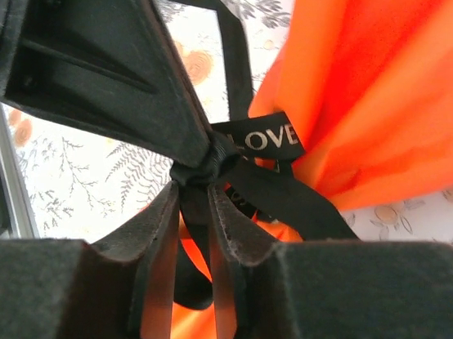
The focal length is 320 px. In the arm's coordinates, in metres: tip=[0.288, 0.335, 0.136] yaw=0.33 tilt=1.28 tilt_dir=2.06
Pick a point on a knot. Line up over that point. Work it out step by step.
Knot: pixel (222, 156)
Spot straight below the gripper: (192, 190)
Gap right in the image ≈ 0.020 m
Gap up in the image ≈ 0.010 m
Image right, in the arm's axes = (cos(yaw), sin(yaw)) = (cos(0.33), sin(0.33)) = (0.946, 0.324)
Image up, in the arm's axes = (-sin(yaw), cos(yaw)) = (-0.324, 0.946)
Move = gap right * image right + gap up * image up = 0.020 * (0.946, 0.324) + 0.010 * (-0.324, 0.946) = (0.016, 0.016) m
New position = tip + move = (0.288, 0.335) + (0.016, 0.016) = (0.304, 0.351) m
Length of the move = sqrt(0.016^2 + 0.016^2) = 0.023 m
Already lined up (within 0.02 m)? 0.023 >= 0.02, so no
